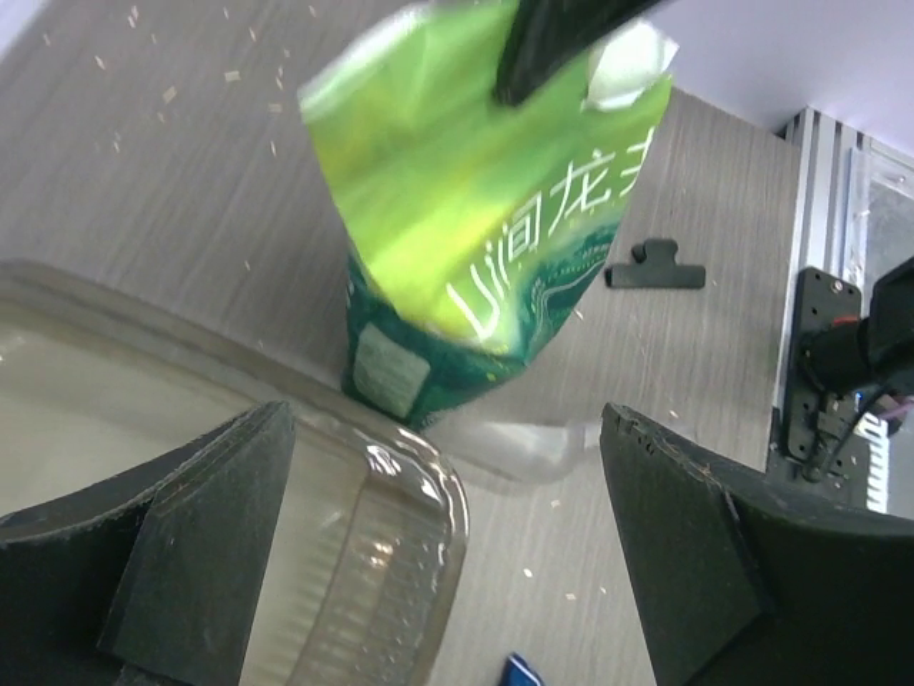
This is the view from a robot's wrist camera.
**Question:** Would moving the gripper right in the camera's view bring it closer to the black clip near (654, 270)?
**Answer:** yes

**Question:** Where would the black clip land, bottom or top, once the image is given a quarter-turn counterclockwise?
**Answer:** top

